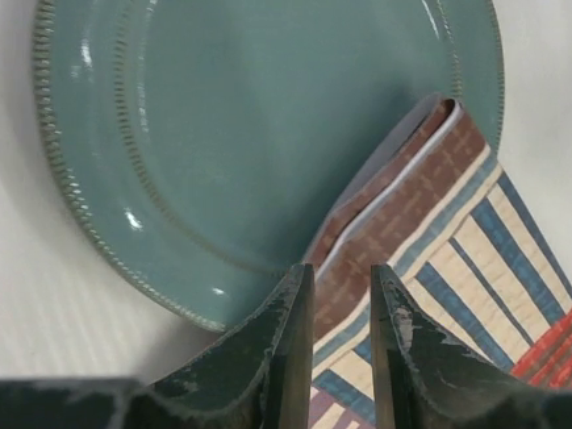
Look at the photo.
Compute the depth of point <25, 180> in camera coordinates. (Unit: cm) 21.9 centimeters
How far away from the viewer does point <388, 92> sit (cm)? 27.5 centimeters
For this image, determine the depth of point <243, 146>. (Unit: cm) 24.7 centimeters
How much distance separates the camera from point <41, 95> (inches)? 8.0 inches
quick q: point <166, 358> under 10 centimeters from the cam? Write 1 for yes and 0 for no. 0
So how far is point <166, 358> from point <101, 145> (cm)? 9.5 centimeters
